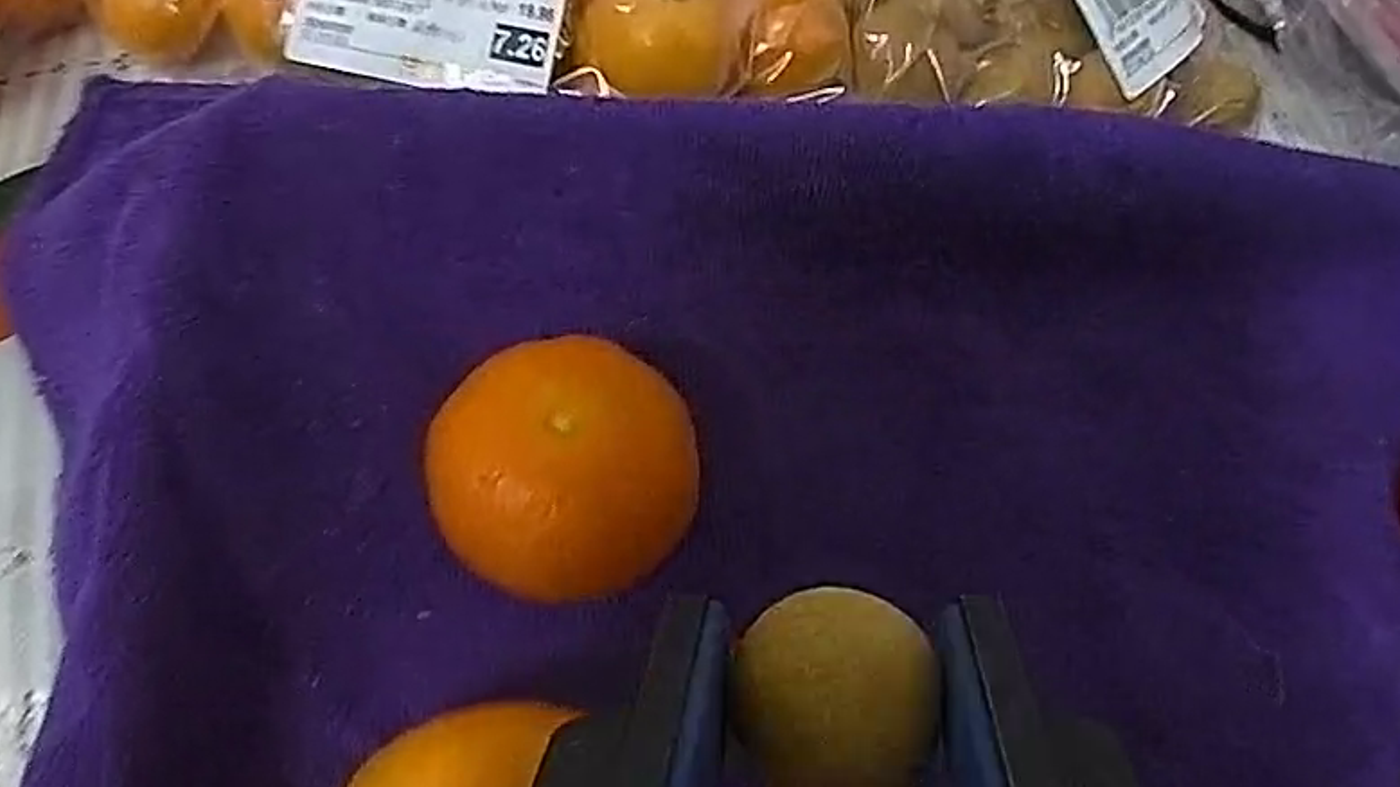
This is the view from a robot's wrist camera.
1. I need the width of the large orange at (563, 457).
39 millimeters
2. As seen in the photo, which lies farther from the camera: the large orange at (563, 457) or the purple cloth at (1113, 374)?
the purple cloth
